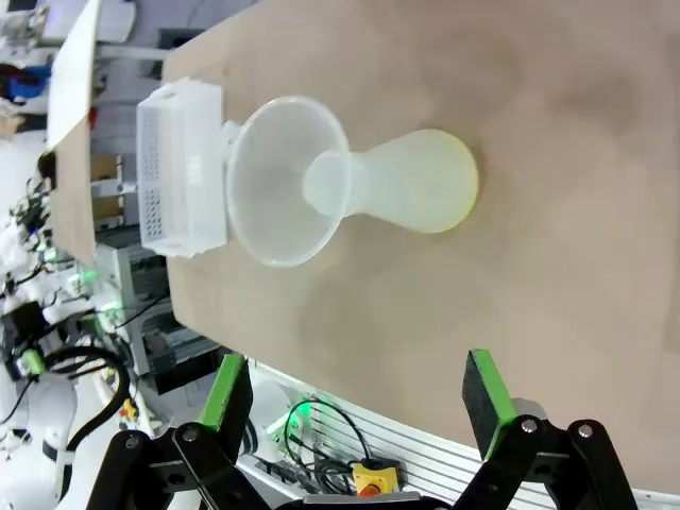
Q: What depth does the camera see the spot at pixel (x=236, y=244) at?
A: about 61.8 cm
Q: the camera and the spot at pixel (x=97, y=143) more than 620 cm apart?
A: no
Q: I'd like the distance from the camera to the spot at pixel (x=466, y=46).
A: about 33.1 cm
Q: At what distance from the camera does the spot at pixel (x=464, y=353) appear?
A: about 39.8 cm
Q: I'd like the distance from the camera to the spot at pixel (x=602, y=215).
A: about 28.6 cm
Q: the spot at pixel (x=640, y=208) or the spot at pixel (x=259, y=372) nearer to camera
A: the spot at pixel (x=640, y=208)
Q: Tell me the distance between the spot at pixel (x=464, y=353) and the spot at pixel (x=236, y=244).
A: about 39.8 cm
